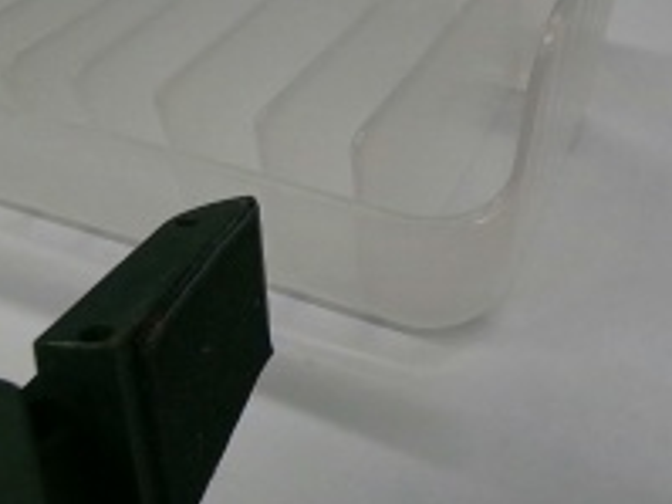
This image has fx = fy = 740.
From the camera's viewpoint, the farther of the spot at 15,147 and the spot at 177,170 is the spot at 15,147.
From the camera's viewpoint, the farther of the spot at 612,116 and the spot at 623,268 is the spot at 612,116.
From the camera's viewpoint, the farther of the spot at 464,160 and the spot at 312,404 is the spot at 464,160.
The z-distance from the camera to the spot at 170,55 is 21.6 cm.
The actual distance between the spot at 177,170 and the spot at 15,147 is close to 6.0 cm.
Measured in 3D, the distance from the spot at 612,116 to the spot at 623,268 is 7.7 cm.
